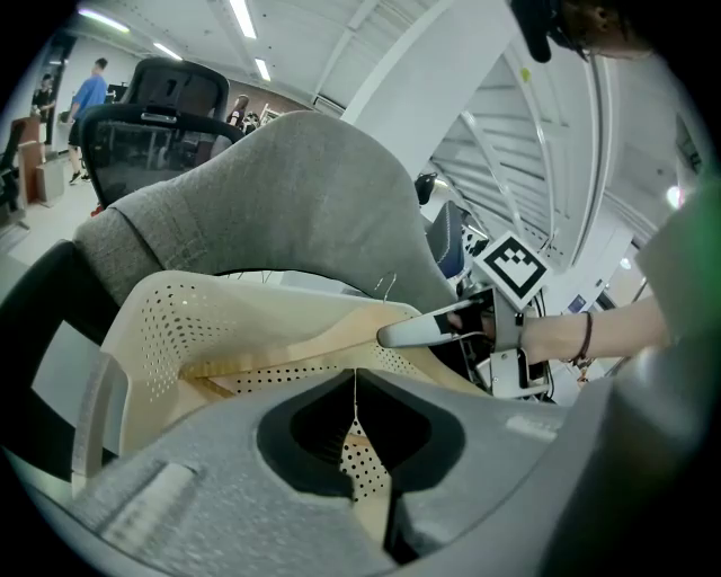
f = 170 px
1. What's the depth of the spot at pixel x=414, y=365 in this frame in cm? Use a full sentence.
The camera is separated from the spot at pixel x=414, y=365 by 18.1 cm.
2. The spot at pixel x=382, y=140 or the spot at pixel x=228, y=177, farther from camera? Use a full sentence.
Between the spot at pixel x=382, y=140 and the spot at pixel x=228, y=177, the one lying at greater depth is the spot at pixel x=382, y=140.
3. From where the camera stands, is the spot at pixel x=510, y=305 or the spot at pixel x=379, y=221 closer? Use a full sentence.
Comparing the spot at pixel x=510, y=305 with the spot at pixel x=379, y=221, the nearer to the camera is the spot at pixel x=510, y=305.
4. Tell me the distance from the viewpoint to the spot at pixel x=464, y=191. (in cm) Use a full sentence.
The z-distance from the camera to the spot at pixel x=464, y=191 is 109.0 cm.
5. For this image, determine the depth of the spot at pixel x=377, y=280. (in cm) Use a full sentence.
The z-distance from the camera to the spot at pixel x=377, y=280 is 33.6 cm.
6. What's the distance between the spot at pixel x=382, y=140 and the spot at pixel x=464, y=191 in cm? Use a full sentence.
The spot at pixel x=382, y=140 and the spot at pixel x=464, y=191 sit about 118.1 cm from each other.
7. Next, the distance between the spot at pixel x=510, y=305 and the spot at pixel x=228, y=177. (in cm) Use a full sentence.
In the real scene, the spot at pixel x=510, y=305 and the spot at pixel x=228, y=177 are separated by 30.3 cm, point to point.
